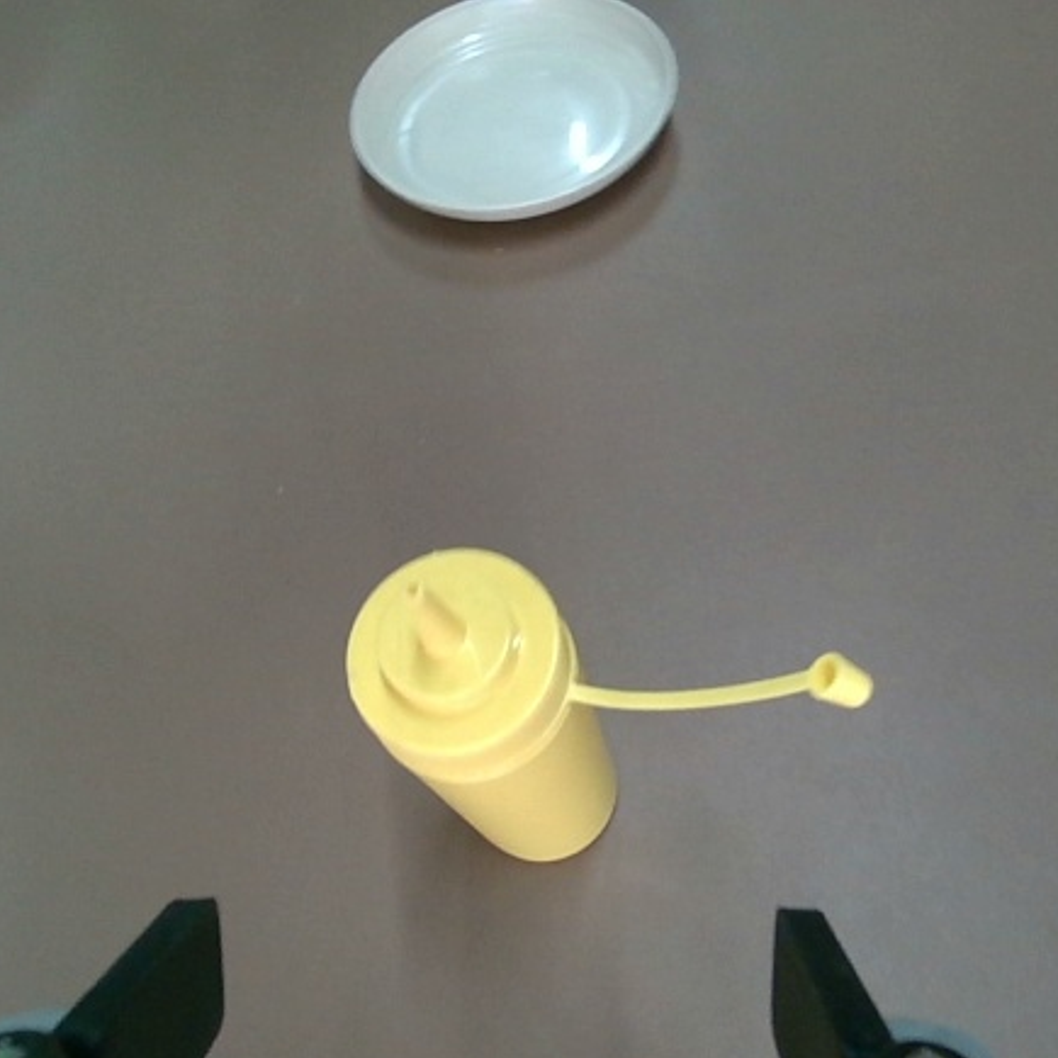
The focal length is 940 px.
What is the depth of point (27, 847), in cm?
42.4
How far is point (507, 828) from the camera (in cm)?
32.6
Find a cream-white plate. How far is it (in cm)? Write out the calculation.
Position in the image: (504, 108)
Endpoints: (351, 109), (670, 109)
Apparent size = 670 − 351 = 319 px
Physical size ≈ 19.8 cm
Depth = focal length × physical size ÷ apparent size = 940 × 19.8 ÷ 319 = 58.3 cm
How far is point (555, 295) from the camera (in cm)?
51.8
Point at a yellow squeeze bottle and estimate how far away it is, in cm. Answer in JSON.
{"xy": [460, 660], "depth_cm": 24.3}
